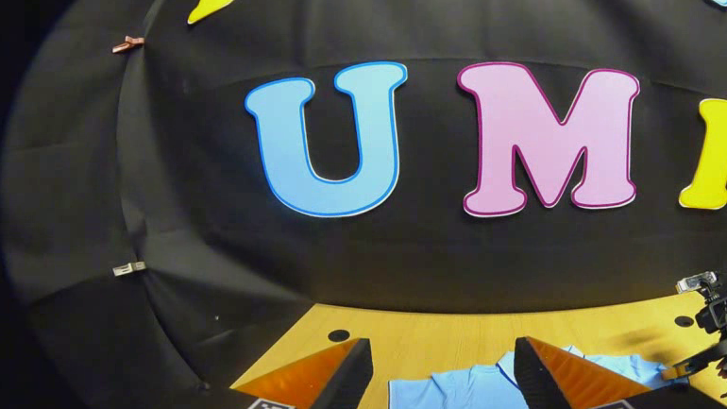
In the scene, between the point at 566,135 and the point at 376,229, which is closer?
the point at 566,135

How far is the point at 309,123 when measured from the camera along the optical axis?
0.542 metres

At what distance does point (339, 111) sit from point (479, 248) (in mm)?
389

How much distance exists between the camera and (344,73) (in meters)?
0.492

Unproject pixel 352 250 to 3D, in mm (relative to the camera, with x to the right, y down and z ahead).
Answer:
(-25, 108, 624)

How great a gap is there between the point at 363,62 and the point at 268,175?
1.007ft

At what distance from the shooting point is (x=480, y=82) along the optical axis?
42.7 cm

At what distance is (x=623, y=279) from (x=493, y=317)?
32.8 cm

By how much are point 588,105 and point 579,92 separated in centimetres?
3.1

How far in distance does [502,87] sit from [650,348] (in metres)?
0.656

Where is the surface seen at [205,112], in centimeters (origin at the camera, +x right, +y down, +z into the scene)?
(-38.8, -23.3, 61.2)

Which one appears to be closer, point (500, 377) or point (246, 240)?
point (500, 377)

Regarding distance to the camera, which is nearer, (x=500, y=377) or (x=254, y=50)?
(x=500, y=377)

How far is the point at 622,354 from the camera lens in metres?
0.351

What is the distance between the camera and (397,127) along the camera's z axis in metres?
0.498

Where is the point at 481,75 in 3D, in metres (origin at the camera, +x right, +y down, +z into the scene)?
(0.178, -0.243, 0.423)

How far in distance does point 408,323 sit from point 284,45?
73.7cm

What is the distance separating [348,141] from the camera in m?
0.529

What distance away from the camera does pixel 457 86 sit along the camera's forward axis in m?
0.445

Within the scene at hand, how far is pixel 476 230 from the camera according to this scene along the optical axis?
0.522 metres

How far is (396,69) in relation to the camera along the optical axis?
464mm
